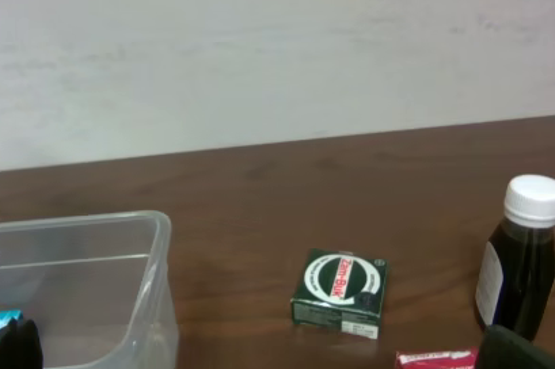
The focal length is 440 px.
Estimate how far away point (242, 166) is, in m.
0.556
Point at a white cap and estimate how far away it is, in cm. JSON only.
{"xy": [535, 201], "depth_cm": 24.7}
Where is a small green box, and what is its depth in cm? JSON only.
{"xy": [341, 285], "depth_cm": 32.1}
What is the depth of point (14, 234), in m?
0.294
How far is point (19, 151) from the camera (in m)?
0.602
